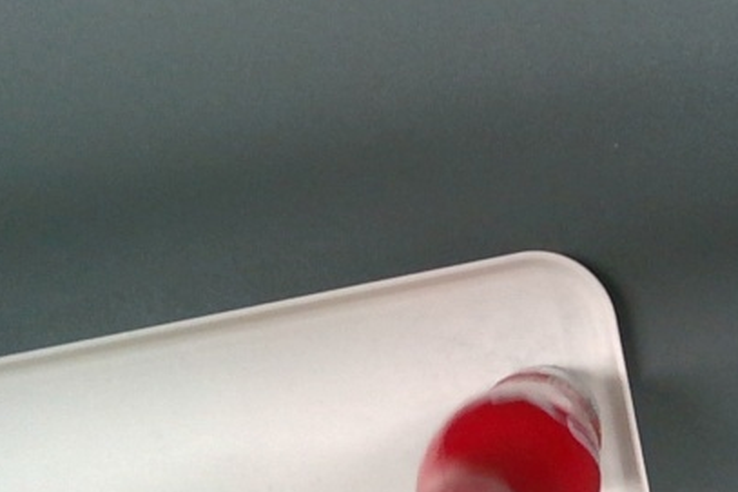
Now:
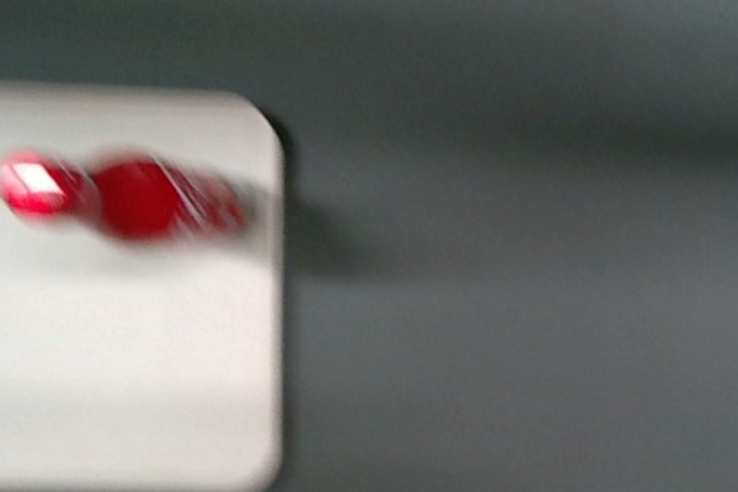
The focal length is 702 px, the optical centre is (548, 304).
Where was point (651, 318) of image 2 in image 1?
out of view
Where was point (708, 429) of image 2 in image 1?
out of view
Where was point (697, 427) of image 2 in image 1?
out of view
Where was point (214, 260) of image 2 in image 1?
out of view
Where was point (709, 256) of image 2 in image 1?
out of view
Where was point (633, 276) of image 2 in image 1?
out of view
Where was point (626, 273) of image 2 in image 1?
out of view
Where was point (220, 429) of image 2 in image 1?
out of view
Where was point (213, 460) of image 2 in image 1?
out of view
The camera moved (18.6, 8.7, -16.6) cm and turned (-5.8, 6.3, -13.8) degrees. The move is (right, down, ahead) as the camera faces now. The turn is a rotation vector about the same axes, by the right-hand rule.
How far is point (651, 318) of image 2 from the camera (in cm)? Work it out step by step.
In image 1: out of view, so can't triangulate
Estimated depth: about 49.6 cm
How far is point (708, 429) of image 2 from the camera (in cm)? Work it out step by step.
In image 1: out of view, so can't triangulate
Estimated depth: about 50.4 cm
